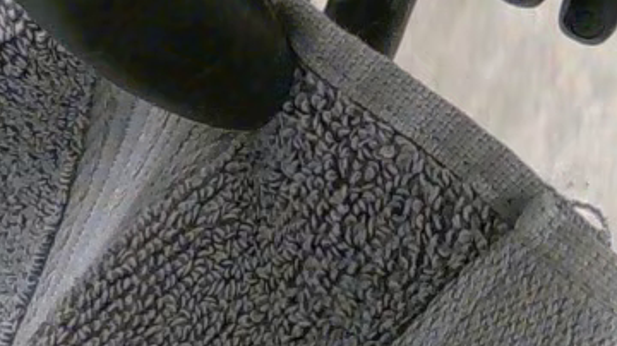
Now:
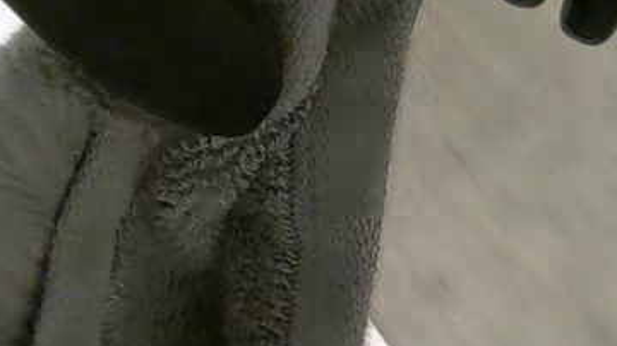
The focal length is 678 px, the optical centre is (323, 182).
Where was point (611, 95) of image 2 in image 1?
[589, 67]
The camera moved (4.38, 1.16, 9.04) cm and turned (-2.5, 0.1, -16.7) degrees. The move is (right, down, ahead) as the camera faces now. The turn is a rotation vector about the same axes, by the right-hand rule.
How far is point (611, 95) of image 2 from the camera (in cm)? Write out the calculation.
Same point in image 1: (589, 67)
Lens distortion: small
Corrected for the turn = (589, 67) rotated by (2.5, -0.1, 16.7) degrees = (615, 119)
Shift in y = 119 - 95 = 24 px
Pixels from centre = 119 - 182 = -63 px
Depth = (focal length * move down - pixels from centre * move ahead) / shift = (678 * 1.16 - (-63) * 9.04) / 24 = (786.48 - (-569.52)) / 24 = 1356 / 24 = 56.5 cm
